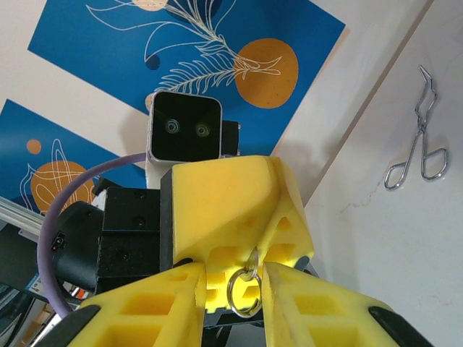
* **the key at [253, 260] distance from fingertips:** 0.3 in.
